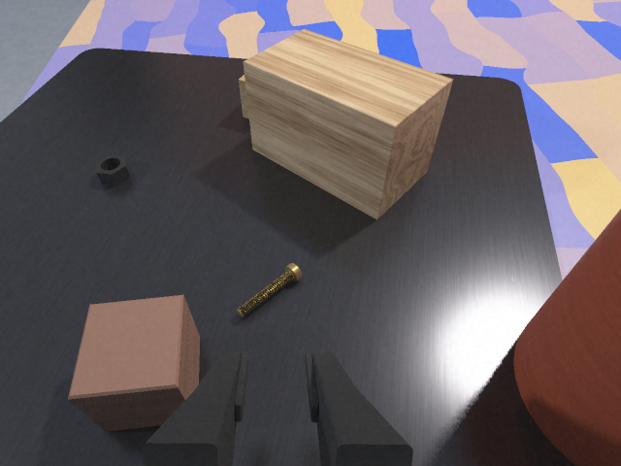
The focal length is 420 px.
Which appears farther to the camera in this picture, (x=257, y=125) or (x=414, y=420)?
(x=257, y=125)

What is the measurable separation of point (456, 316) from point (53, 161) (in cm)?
28.1

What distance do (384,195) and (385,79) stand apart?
6.3cm

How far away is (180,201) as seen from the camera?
261 millimetres

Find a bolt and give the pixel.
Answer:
(271, 288)

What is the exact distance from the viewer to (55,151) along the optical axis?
294mm

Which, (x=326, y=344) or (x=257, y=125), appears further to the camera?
(x=257, y=125)

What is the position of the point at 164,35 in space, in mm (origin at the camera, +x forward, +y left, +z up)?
(423, 151, 205)

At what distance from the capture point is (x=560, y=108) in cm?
33.2

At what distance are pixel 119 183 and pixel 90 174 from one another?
26mm

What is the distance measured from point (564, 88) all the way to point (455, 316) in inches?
9.59

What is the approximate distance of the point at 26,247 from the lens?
0.769 ft

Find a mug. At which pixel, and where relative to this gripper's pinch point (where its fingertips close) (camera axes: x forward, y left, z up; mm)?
[615, 339], offset (-5, -102, 10)

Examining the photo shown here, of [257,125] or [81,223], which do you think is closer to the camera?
[81,223]

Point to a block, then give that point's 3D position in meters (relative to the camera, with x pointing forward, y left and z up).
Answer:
(136, 362), at (0.150, 0.064, -0.048)

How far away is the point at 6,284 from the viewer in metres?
0.217

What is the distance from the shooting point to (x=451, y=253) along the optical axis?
0.777 ft

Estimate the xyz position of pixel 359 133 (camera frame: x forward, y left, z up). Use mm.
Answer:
(221, -25, 51)

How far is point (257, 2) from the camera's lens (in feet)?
1.562

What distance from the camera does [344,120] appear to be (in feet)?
0.728
